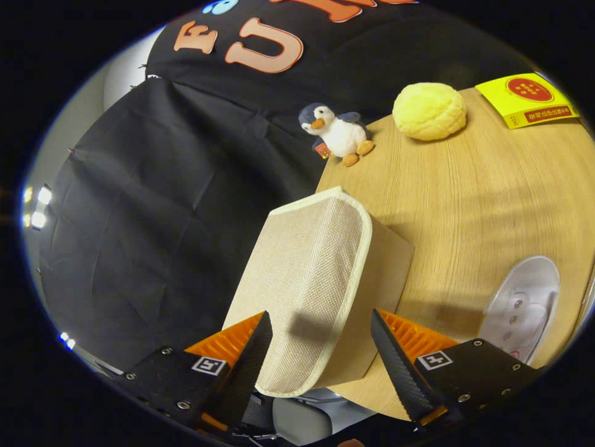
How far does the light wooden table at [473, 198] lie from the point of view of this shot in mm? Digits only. 230
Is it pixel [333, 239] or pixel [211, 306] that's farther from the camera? pixel [211, 306]
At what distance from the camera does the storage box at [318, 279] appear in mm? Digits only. 174
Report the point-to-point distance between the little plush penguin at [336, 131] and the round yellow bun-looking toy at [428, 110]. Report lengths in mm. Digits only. 263
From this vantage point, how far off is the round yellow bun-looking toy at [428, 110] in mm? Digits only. 258
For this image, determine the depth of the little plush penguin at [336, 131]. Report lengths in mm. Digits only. 481
